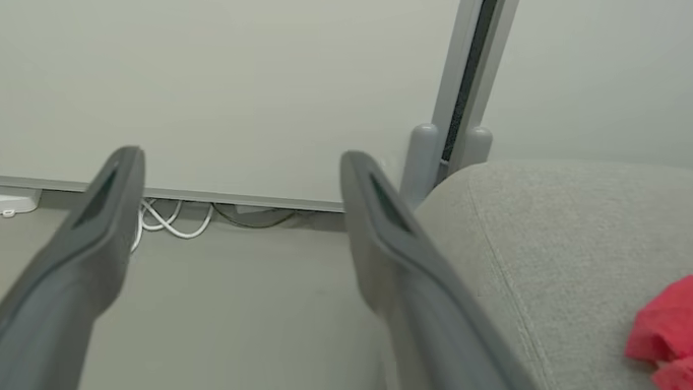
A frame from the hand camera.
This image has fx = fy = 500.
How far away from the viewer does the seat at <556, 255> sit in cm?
38.9 centimetres.
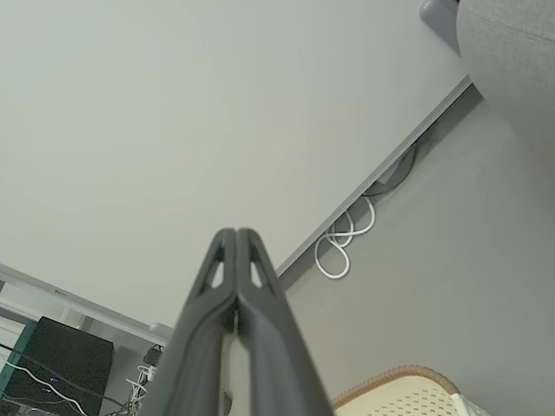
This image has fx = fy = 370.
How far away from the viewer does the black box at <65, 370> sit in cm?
188.7 centimetres.
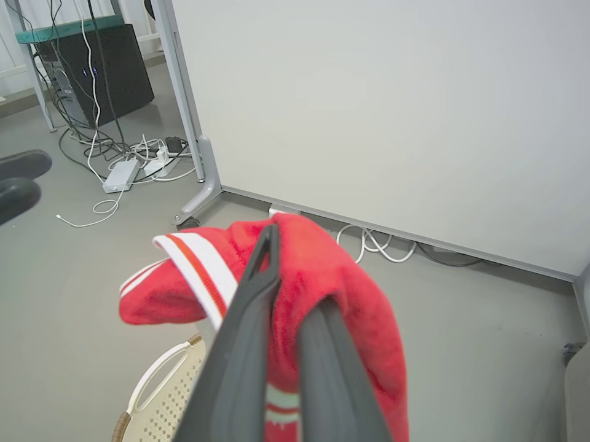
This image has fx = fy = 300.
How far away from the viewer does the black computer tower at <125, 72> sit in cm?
181.4 centimetres.
